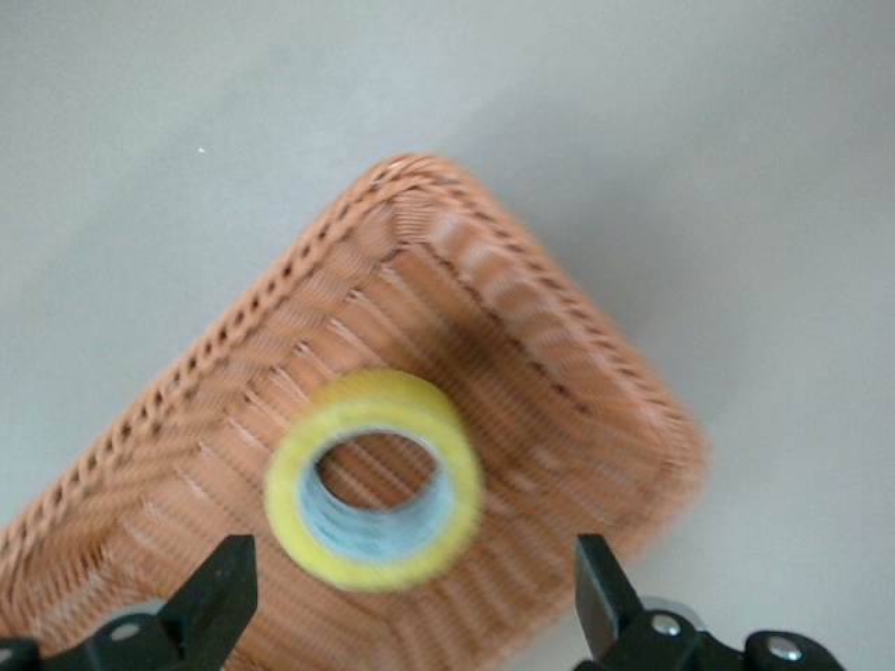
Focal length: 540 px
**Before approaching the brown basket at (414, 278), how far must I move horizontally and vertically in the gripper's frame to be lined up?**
0.011 m left, 0.085 m up

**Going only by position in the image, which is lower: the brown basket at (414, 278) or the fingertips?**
The fingertips

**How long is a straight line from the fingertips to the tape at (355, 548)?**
0.148 m

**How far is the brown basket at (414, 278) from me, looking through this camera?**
0.307 m

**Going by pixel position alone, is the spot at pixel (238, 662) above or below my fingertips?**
Below

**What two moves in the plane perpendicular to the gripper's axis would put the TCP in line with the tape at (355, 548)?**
0.043 m left, 0.063 m down

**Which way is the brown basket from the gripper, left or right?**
Left

